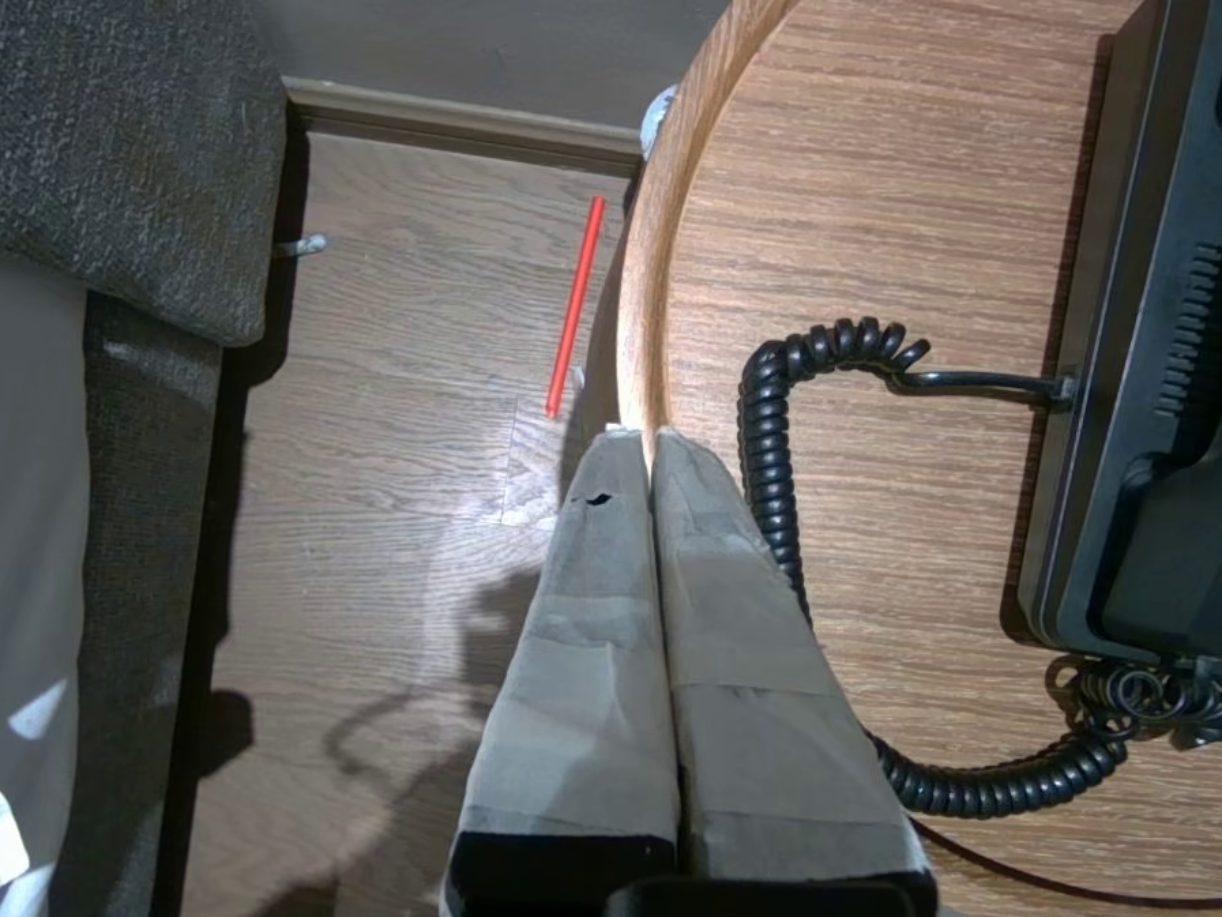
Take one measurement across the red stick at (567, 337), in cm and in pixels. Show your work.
Actual span ≈ 24.0 cm
Edge pixels: (549, 417), (600, 197)
Apparent span = √((600 − 549)² + (417 − 197)²) = 226 px
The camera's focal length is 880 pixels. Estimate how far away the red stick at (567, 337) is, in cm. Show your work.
Depth = focal length × actual span ÷ apparent span = 880 × 24.0 ÷ 226 = 93.5 cm
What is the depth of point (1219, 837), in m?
0.29
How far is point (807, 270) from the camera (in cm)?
29.6
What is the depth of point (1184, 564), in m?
0.24
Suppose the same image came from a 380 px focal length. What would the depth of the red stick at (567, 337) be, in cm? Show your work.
Depth = focal length × actual span ÷ apparent span = 380 × 24.0 ÷ 226 = 40.4 cm
